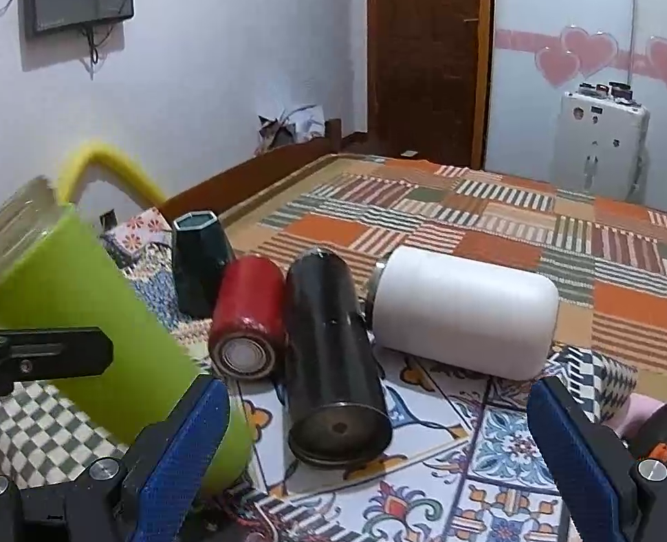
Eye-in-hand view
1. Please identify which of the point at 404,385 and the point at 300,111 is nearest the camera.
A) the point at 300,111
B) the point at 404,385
B
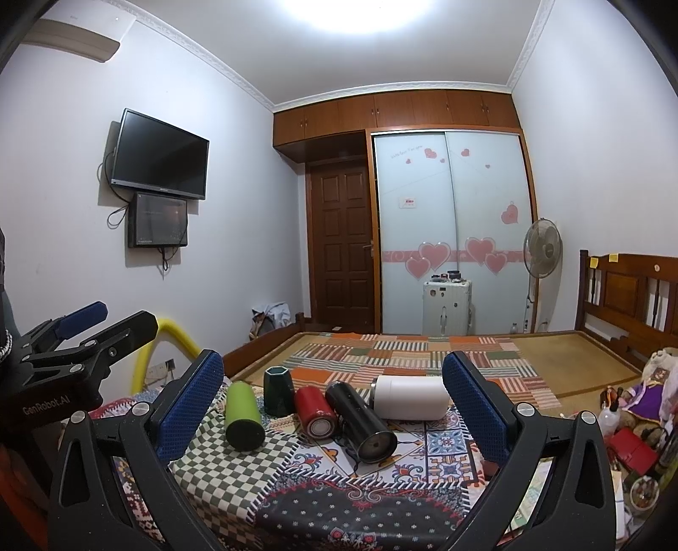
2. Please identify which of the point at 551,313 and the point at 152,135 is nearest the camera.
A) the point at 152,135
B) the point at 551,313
A
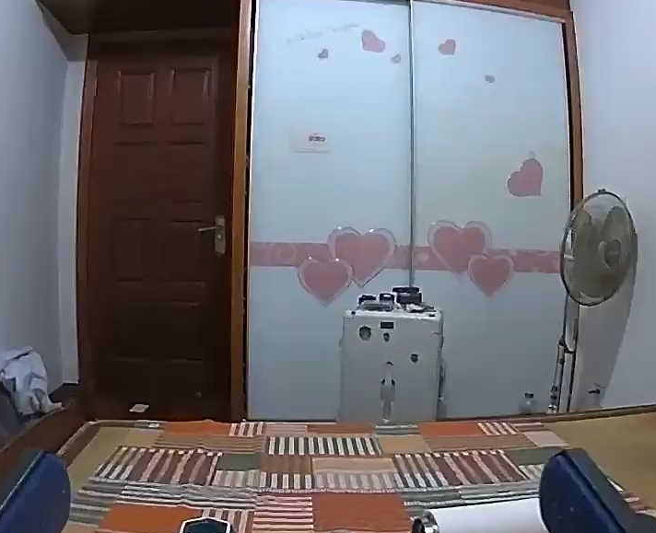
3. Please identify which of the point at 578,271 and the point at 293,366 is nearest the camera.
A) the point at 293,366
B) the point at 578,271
B
